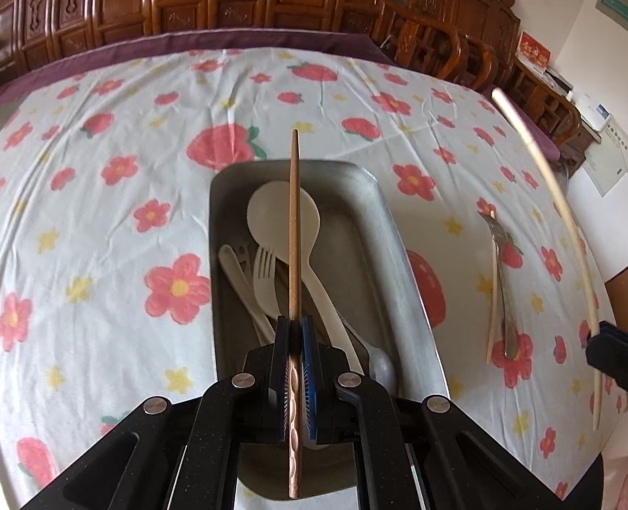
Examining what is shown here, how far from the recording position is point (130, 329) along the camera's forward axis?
16.8 cm

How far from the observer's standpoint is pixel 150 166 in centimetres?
24.2

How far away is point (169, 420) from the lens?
0.061m

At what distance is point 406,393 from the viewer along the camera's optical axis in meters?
0.178

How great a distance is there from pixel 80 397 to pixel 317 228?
22.3cm

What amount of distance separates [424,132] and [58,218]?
47.1 centimetres

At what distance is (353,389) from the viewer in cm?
7.6

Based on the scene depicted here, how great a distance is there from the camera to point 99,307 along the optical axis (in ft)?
0.552

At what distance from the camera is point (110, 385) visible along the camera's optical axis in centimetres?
14.4

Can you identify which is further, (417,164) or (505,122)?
(505,122)

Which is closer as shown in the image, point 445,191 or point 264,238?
point 264,238

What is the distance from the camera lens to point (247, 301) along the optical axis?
18.4 cm

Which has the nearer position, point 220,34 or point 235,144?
point 235,144

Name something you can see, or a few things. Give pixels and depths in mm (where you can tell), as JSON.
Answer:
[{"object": "copper-coloured chopstick", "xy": [294, 226]}, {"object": "cream fork", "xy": [266, 282], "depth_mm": 190}, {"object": "flowered tablecloth", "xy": [78, 198], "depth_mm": 207}, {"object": "metal tray", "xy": [393, 235], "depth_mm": 189}]

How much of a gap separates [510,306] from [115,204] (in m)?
0.405

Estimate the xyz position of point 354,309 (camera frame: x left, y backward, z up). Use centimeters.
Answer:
(-3.1, -21.2, -4.1)

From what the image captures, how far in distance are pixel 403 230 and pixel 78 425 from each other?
0.320 meters

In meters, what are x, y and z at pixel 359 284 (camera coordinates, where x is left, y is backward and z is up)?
(-0.036, -0.223, -0.024)
